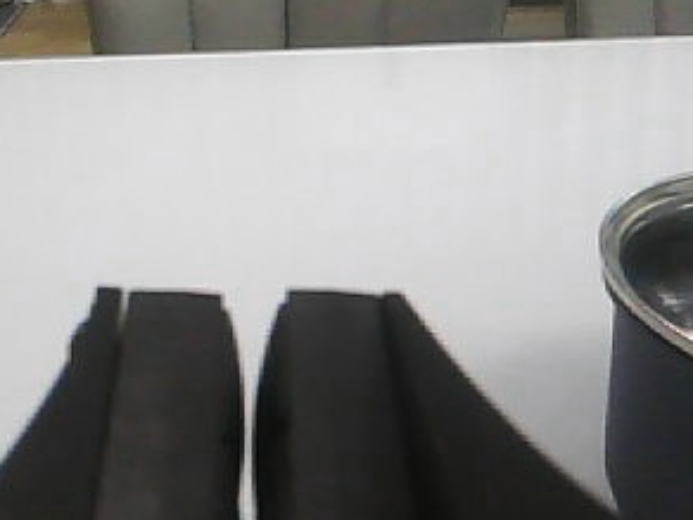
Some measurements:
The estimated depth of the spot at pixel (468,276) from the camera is 576mm.
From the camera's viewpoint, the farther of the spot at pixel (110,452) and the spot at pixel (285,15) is the spot at pixel (285,15).
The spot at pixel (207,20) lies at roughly 1311mm from the camera.
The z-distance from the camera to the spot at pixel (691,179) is 450mm.
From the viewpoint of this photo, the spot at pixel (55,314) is 540mm away.
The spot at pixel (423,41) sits 1304mm from the camera.
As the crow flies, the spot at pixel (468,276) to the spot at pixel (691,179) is 149mm.
